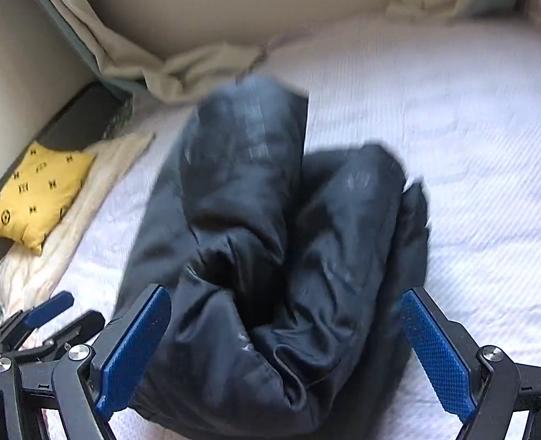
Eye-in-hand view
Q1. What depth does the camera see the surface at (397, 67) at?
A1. ~422 millimetres

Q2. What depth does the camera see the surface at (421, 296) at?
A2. ~93 millimetres

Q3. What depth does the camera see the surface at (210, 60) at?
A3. ~803 millimetres

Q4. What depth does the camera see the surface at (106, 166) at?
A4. ~767 millimetres

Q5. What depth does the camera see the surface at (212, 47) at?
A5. ~847 millimetres

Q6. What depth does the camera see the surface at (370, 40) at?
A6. ~534 millimetres

